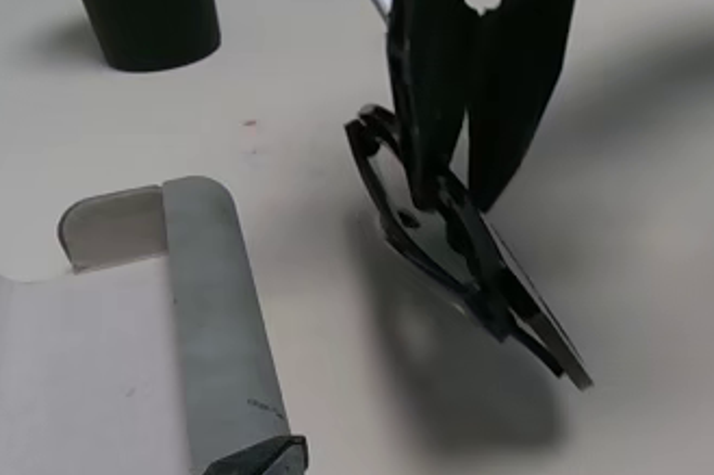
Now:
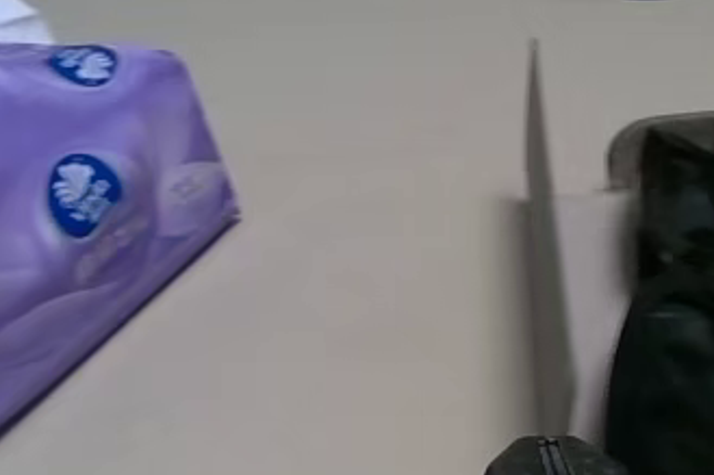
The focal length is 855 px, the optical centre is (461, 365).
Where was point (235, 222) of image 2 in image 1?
out of view
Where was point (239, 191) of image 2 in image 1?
out of view
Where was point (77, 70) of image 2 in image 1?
out of view
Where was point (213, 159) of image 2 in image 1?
out of view
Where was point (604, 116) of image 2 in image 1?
[81, 195]
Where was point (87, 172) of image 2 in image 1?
out of view
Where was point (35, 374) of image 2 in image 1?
out of view
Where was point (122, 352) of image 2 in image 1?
out of view
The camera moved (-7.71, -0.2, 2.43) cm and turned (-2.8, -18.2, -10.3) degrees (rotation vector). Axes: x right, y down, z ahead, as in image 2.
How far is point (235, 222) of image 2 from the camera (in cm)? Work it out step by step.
Match in image 1: out of view, so can't triangulate
Depth by eye ≈ 30.2 cm
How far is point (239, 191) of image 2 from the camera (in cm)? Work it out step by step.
Match in image 1: out of view, so can't triangulate
Depth by eye ≈ 32.0 cm
